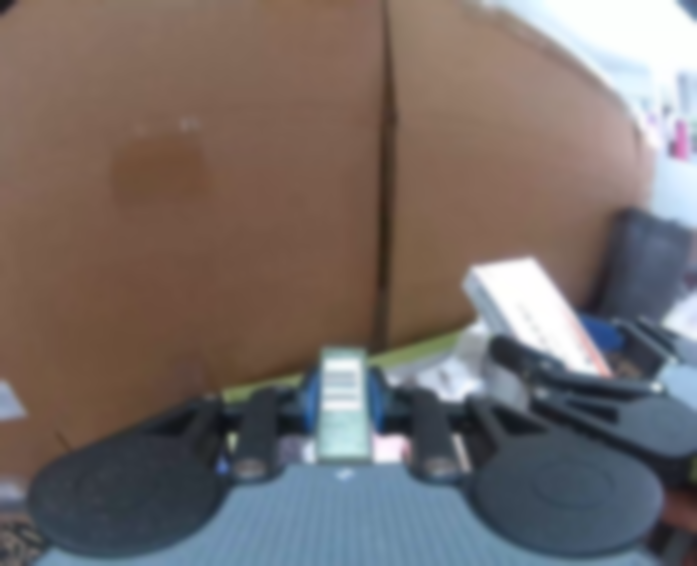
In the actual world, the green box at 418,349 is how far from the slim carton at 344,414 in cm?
21.6 cm
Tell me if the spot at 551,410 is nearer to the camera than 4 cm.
no
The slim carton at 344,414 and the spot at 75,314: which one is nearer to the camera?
the slim carton at 344,414
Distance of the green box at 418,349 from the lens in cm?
31.0 cm
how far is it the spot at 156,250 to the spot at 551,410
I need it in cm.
23.5 cm
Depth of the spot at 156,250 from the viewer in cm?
19.1 cm
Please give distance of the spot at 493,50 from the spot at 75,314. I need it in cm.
43.8 cm
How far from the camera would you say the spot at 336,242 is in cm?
25.4 cm
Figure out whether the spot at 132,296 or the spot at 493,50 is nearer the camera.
the spot at 132,296
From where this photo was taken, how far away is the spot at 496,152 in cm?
28.3 cm
